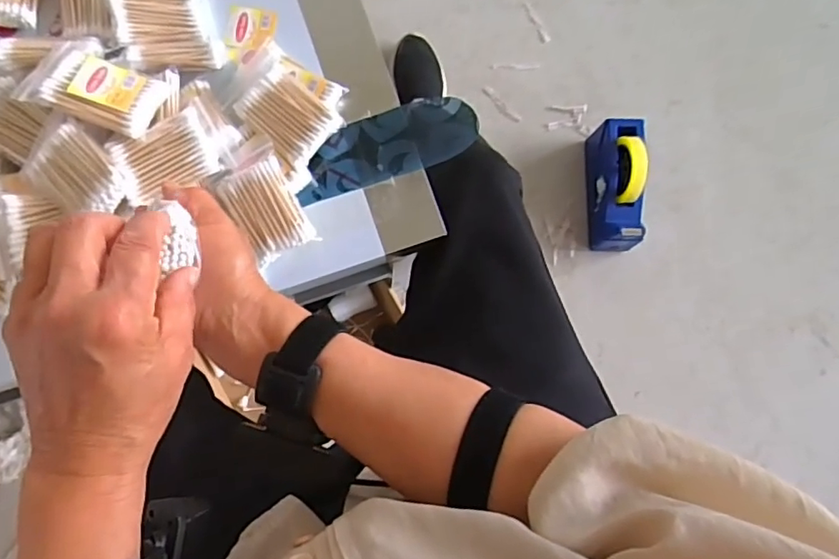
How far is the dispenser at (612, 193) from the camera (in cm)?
91.0
